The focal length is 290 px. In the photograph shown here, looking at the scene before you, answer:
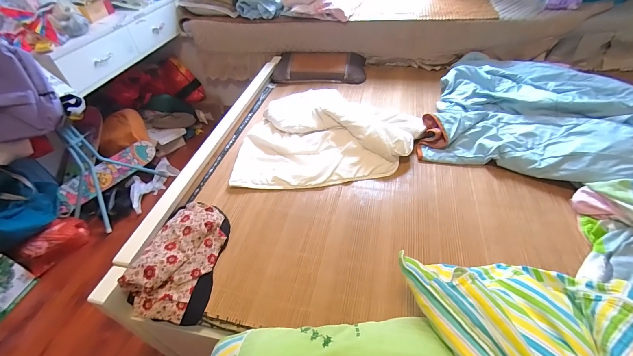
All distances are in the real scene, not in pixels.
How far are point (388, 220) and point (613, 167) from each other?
2.188ft

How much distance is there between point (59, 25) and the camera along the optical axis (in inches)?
47.40

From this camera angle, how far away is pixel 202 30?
5.507 feet

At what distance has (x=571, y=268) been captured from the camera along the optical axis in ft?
2.46

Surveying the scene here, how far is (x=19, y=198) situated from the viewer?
127.7 centimetres

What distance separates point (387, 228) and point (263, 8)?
4.750 ft

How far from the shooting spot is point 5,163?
1.20 metres

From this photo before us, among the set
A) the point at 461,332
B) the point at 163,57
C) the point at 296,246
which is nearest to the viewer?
the point at 461,332

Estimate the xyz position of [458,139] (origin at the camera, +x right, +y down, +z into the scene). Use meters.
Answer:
(0.539, -0.148, 1.104)

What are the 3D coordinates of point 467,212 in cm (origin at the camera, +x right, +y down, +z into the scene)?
(47.2, 10.7, 90.8)

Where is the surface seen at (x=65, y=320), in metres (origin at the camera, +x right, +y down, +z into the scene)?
(-0.985, 0.561, 1.139)

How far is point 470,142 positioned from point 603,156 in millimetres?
364

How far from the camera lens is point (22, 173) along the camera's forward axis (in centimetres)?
129.9

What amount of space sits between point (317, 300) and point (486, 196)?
0.65 metres

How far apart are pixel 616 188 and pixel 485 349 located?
27.41 inches

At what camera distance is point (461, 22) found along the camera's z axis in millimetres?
1438

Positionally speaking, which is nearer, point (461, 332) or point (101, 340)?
point (461, 332)

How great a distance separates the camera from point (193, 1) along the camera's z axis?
6.009ft

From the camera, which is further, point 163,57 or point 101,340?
point 163,57

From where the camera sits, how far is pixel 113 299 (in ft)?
2.42

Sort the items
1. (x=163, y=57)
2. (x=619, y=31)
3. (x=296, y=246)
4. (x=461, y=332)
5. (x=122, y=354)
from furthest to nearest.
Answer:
(x=163, y=57) → (x=619, y=31) → (x=122, y=354) → (x=296, y=246) → (x=461, y=332)

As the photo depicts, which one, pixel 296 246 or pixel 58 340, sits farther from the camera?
pixel 58 340

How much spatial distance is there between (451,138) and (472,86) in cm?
44.2
